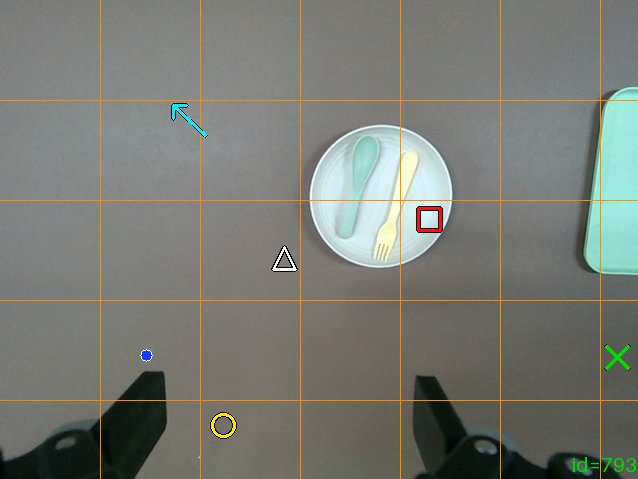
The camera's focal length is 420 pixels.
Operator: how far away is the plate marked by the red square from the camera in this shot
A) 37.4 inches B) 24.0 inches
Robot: B
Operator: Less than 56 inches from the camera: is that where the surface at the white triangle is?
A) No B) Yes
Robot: B
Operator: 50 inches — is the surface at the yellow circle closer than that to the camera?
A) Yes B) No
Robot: A
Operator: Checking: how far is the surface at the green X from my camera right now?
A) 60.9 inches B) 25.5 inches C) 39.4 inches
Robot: B
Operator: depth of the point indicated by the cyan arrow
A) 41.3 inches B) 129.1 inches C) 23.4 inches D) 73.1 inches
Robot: C
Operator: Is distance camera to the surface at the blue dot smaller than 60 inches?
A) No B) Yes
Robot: B
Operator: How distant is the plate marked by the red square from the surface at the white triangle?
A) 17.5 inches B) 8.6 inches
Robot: B
